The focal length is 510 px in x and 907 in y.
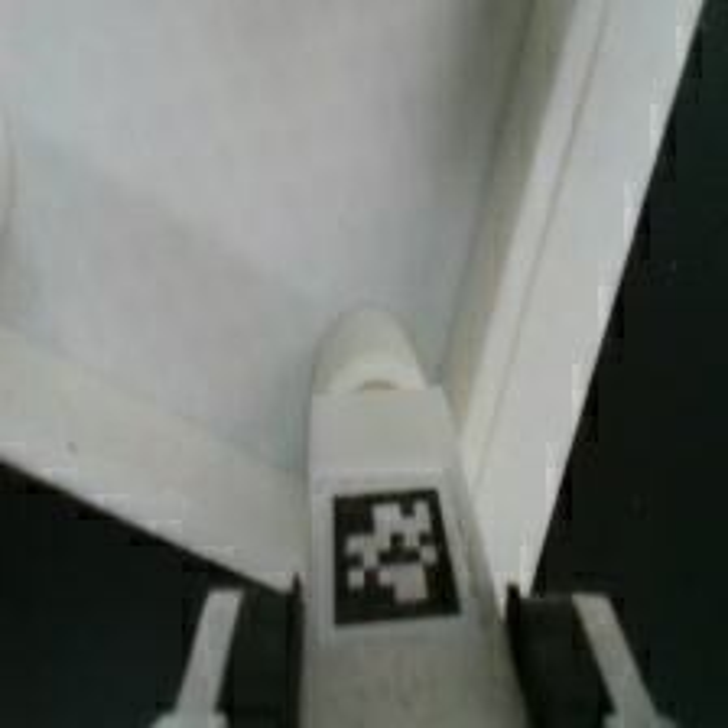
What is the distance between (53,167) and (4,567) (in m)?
0.071

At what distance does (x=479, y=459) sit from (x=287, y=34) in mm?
79

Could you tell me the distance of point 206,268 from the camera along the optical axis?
0.465 feet

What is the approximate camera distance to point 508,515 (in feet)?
0.443

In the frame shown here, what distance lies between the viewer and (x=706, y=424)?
0.560 feet

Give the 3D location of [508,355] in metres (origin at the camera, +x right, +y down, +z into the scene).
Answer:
(0.035, 0.000, 0.128)

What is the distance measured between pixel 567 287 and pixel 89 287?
12.4 cm

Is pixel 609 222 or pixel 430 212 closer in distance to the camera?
pixel 609 222

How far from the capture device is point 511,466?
0.133m

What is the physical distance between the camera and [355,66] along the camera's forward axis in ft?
0.449

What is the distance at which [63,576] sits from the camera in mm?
155

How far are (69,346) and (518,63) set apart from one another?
13.0 centimetres

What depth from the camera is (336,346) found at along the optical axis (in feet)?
0.462

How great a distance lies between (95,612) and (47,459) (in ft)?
0.169

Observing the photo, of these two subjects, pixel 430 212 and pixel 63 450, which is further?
pixel 430 212

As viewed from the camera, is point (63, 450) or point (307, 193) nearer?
point (63, 450)

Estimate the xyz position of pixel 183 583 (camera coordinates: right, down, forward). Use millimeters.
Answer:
(-58, 39, 160)

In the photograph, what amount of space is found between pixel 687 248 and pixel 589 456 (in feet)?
0.151

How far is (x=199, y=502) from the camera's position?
0.419 feet

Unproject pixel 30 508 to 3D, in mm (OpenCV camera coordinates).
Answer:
(-98, 25, 150)

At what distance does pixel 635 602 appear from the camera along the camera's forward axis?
0.179 metres
